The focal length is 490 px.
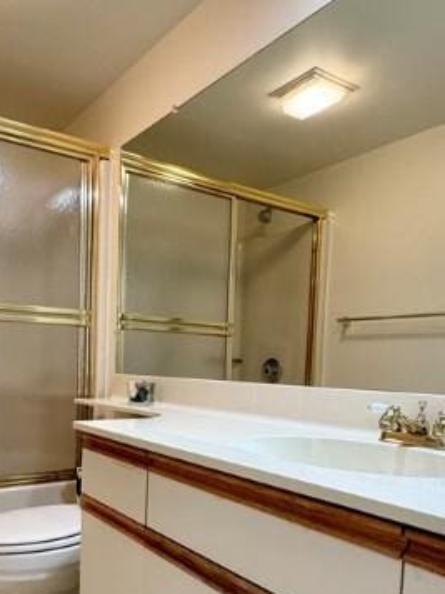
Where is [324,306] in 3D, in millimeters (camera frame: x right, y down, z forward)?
(282, 50, 1507)

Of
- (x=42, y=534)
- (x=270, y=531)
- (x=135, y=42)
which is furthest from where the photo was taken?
(x=135, y=42)

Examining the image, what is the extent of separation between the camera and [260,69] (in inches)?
69.0

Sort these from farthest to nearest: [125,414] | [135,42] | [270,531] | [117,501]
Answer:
1. [135,42]
2. [125,414]
3. [117,501]
4. [270,531]

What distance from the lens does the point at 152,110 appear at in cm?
219

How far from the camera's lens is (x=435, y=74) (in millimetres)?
1357

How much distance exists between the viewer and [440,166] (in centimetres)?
130

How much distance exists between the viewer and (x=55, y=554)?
1.32 meters

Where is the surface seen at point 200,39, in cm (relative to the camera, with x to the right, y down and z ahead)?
(-10, -87, 197)

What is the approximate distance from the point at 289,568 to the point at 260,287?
1.17 meters

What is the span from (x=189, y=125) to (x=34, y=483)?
163 centimetres

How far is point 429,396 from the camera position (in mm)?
1182

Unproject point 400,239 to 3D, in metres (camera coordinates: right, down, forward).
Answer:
(0.43, -0.12, 1.35)

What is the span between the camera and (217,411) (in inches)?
65.7

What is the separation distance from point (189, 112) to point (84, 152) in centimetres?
64

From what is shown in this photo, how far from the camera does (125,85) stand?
93.1 inches

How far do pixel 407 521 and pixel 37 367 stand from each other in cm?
204

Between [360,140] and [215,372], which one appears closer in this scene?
[360,140]

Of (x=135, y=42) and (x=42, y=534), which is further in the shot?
(x=135, y=42)

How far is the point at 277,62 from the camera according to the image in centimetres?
171

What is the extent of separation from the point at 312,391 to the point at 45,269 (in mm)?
1487

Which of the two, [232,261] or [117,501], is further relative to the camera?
[232,261]

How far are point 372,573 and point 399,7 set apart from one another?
4.39 feet
